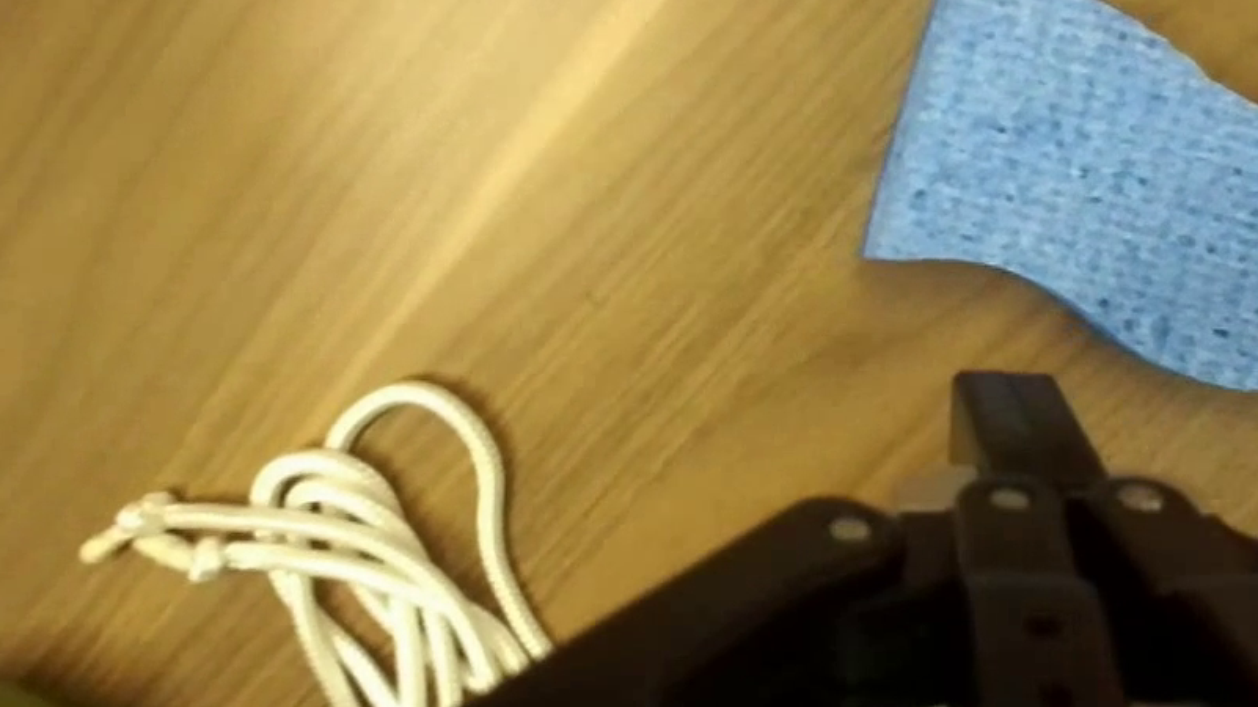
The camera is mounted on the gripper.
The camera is two hundred eighty-one millimetres above the table.
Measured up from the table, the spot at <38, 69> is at zero millimetres.
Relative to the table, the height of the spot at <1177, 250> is eighteen millimetres.
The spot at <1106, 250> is eighteen millimetres above the table.
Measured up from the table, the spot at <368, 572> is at fifteen millimetres.
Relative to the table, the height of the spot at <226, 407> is zero millimetres.
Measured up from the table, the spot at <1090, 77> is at twenty-two millimetres.
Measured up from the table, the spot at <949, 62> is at twenty-four millimetres.
